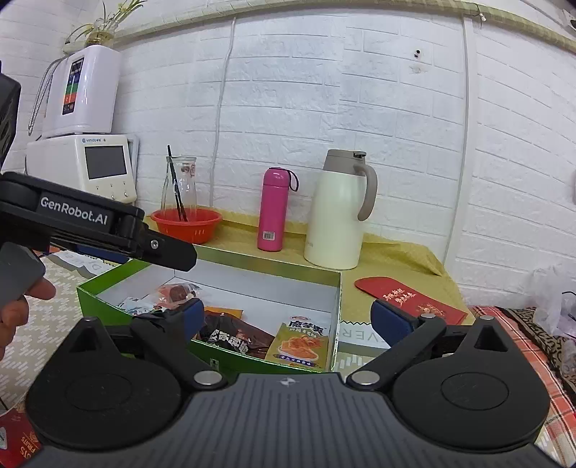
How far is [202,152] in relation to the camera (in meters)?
0.71

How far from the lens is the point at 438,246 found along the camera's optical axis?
645 mm

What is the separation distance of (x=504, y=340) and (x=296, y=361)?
0.23 meters

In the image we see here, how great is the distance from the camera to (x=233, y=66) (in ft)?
2.10

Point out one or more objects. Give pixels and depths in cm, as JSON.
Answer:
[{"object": "dark brown packet", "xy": [234, 338], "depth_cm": 26.8}, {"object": "yellow-green packet", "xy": [301, 342], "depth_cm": 29.5}]

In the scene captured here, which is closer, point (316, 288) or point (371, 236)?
point (316, 288)

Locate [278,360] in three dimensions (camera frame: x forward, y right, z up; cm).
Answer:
(25.7, -1.0, -13.1)

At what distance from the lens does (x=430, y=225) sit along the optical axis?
0.64 m

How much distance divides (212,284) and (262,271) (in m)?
0.09

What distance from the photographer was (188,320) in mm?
108

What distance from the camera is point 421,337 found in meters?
0.07

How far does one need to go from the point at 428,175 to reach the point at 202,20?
819 millimetres

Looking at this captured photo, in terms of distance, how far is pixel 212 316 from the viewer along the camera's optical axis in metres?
0.29

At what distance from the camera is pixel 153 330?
76 millimetres

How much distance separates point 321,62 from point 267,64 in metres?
0.15

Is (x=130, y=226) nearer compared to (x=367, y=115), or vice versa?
(x=130, y=226)

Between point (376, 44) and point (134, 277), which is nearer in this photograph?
point (134, 277)

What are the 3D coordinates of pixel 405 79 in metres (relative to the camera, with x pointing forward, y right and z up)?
(0.563, 0.302, 0.399)
